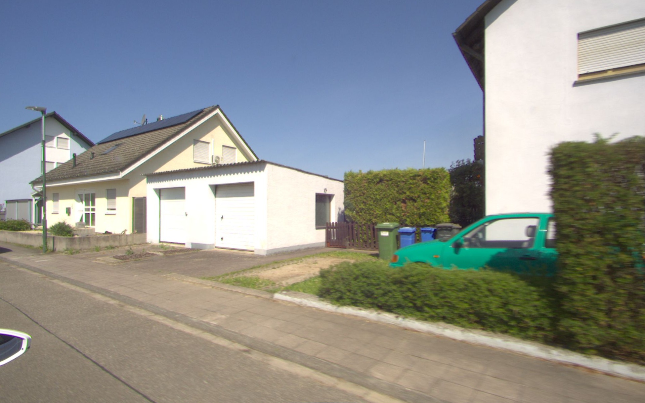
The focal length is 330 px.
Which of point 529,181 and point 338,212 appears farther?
point 338,212

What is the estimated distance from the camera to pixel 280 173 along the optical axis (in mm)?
10782

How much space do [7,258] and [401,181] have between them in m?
13.2

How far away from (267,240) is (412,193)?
495 cm

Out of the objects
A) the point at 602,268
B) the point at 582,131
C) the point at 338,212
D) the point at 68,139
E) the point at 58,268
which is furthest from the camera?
the point at 68,139

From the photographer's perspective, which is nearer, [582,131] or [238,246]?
[582,131]

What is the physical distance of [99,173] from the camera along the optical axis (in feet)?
54.7

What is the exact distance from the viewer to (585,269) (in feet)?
10.00

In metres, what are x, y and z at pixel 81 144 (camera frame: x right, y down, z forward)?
(-27.51, -6.89, 37.51)

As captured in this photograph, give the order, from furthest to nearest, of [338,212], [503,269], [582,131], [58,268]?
[338,212], [58,268], [582,131], [503,269]

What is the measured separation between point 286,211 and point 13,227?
16539mm

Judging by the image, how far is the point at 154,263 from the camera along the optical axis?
926cm

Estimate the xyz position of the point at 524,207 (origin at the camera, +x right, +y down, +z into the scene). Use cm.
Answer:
(535, -1, 876)

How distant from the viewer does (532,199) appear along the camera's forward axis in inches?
340

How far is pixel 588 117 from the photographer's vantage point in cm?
801

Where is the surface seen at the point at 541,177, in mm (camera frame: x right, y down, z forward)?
(5666, -747, 8545)

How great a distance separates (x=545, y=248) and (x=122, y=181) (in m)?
18.1

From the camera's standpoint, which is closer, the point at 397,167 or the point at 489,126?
the point at 489,126

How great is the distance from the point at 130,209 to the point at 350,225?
11.2m

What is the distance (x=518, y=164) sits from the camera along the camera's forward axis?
8820 millimetres

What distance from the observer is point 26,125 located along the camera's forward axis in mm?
32910

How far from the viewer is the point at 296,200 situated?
37.8 feet

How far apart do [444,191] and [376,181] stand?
2.31 metres
